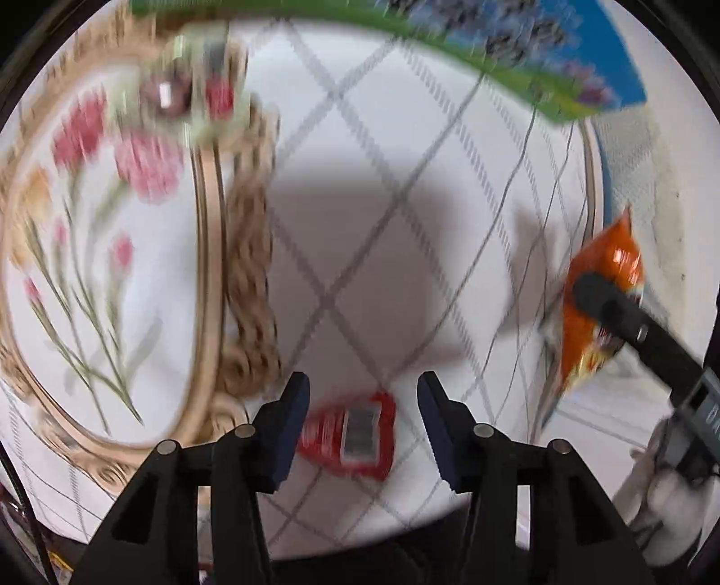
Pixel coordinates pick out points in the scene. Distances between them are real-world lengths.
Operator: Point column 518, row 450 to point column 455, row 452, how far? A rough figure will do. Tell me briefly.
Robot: Close to 2 cm.
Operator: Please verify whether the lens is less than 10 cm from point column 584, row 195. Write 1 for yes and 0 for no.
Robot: 0
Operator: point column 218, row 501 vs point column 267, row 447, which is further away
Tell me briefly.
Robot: Point column 267, row 447 is deeper.
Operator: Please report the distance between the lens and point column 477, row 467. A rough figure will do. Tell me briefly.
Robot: 6 cm, roughly.
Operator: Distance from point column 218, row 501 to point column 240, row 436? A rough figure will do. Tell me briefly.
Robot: Estimated: 2 cm.
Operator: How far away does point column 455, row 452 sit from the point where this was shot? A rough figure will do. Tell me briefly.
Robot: Maybe 7 cm.
